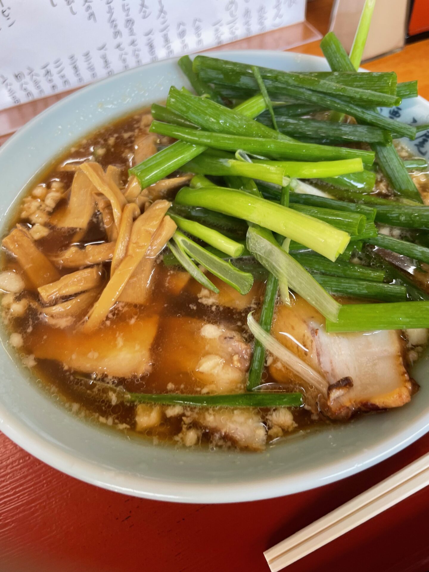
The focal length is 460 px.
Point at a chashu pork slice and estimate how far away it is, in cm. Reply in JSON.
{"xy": [343, 362], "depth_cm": 17.6}
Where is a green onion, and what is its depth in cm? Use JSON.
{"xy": [261, 145], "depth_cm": 19.3}
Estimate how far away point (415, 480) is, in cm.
15.8
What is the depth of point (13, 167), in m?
0.232
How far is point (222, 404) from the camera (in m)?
0.172
